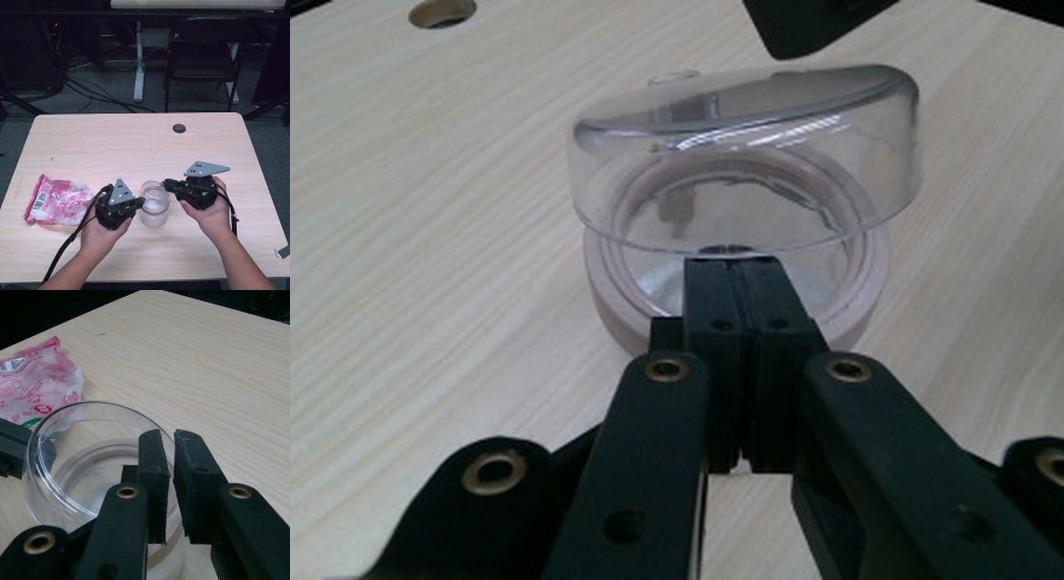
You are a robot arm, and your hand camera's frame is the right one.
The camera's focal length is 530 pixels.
the point at (944,460)-the point at (409,390) closer to camera - The point at (944,460).
d(the point at (944,460), the point at (409,390)) - 0.213 m.
lens-to-point at (539,348) distance - 0.226 m.
depth reading for the point at (632,399) - 0.069 m.
shallower of the point at (613,441) and the point at (740,433) - The point at (613,441).
depth of the point at (748,486) - 0.189 m.
3D distance between the point at (632,399) and the point at (539,348) - 0.166 m.
